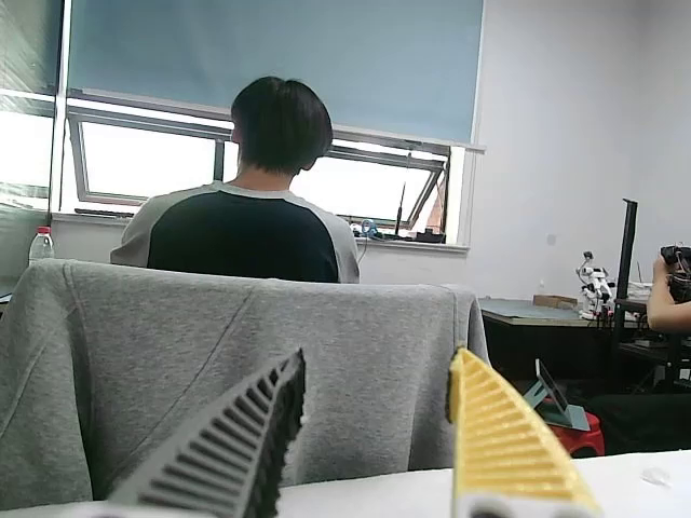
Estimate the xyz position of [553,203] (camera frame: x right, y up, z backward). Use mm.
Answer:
(974, 270, -2307)

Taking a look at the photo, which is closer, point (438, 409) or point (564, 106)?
point (438, 409)

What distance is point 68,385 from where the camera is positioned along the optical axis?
404 millimetres

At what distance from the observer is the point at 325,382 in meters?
0.465

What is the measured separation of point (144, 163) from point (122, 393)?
5.512ft

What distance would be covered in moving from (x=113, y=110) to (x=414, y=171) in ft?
4.100

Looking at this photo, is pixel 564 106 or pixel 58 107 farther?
pixel 564 106

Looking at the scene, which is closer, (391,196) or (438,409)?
(438,409)

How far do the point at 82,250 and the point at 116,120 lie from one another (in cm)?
51.0

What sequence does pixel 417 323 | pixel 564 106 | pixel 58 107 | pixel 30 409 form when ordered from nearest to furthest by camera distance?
1. pixel 30 409
2. pixel 417 323
3. pixel 58 107
4. pixel 564 106

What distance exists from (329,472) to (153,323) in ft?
0.733

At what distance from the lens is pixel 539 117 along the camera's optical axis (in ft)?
7.421

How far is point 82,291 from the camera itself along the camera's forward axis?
0.409 m

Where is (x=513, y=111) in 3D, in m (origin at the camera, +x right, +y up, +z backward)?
(0.757, 0.678, -2.224)

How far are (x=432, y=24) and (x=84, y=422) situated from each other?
6.799ft

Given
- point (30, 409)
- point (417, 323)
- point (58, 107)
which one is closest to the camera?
point (30, 409)

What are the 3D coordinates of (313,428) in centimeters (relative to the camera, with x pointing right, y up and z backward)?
(-3.2, -16.1, -46.8)

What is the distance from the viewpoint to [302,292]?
456 millimetres

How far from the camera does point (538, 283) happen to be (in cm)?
229.8

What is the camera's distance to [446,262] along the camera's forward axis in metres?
2.183

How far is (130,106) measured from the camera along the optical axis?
182.8 cm

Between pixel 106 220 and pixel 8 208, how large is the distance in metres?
0.324

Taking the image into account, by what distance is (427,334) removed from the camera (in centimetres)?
50.9
